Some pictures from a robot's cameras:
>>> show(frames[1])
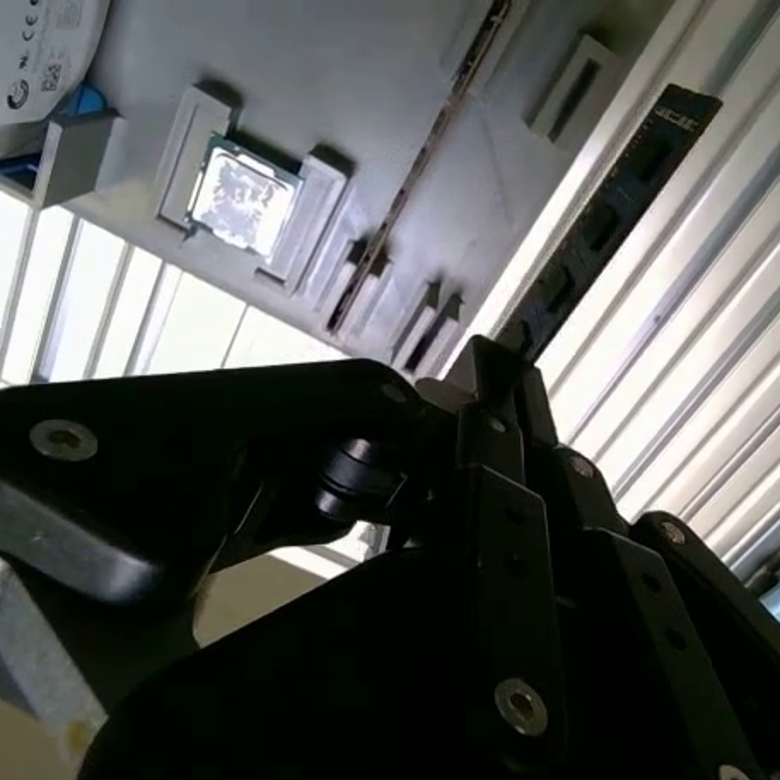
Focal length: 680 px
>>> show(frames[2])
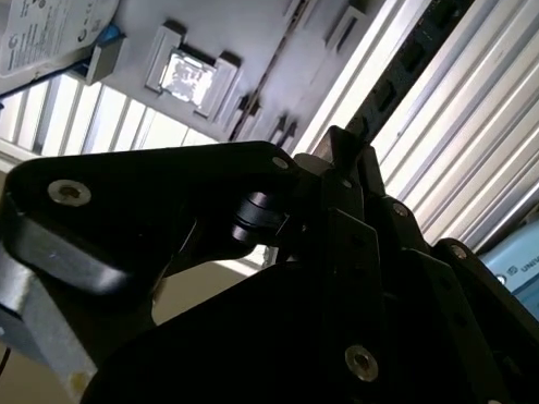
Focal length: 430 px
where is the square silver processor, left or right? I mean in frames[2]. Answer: Left.
